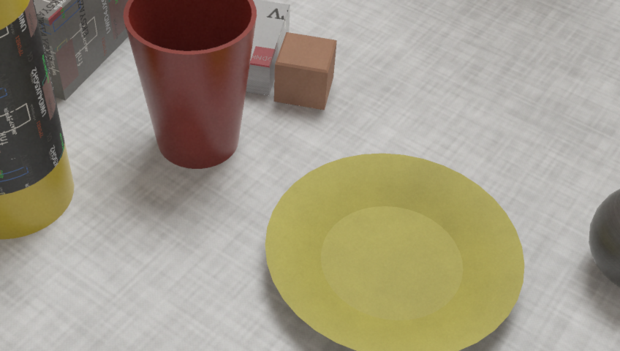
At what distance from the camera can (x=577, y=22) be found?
2.325 ft

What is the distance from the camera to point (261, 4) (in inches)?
25.83

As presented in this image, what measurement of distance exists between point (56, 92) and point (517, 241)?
33.2 centimetres

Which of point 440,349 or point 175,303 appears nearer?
point 440,349

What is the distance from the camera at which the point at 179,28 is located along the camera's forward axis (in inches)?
22.08

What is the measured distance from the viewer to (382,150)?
1.953ft

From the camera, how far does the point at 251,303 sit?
0.503 m

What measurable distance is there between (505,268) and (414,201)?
0.248 feet

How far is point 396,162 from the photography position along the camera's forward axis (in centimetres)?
56.4

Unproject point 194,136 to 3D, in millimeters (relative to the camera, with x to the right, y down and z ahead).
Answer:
(-74, -25, 547)

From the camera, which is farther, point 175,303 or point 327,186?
point 327,186

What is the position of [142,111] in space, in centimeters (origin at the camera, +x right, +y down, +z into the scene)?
(-11.8, -4.5, 61.0)

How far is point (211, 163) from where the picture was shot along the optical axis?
57.3 cm

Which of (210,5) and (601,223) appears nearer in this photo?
(601,223)

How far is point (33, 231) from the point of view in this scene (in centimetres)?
52.9

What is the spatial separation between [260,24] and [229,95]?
0.415 feet

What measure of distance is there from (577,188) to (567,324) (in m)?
0.113

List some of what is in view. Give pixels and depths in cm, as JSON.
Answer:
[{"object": "plate", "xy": [394, 254], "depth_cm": 52.8}, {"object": "block", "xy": [304, 70], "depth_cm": 59.5}, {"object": "cup", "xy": [193, 80], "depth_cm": 50.6}]
